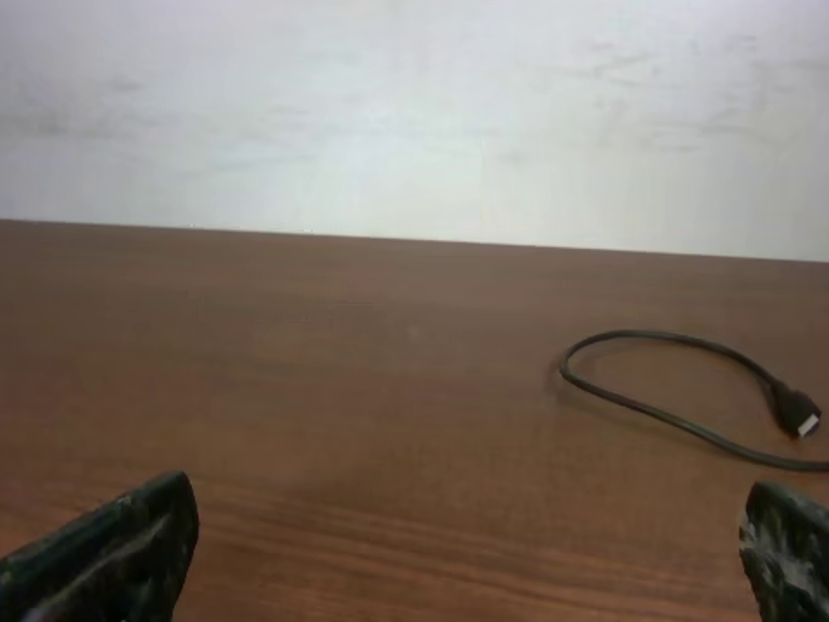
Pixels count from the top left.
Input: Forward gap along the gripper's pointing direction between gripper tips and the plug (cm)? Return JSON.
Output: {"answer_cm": 22.7}
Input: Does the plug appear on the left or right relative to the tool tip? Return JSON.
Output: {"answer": "right"}
